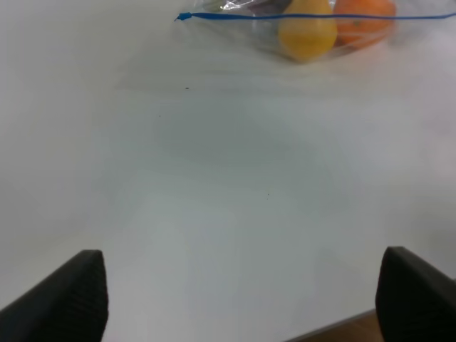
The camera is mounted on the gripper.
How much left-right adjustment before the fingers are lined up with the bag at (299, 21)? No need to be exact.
Right 7 cm
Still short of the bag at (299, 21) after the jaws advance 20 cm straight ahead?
Yes
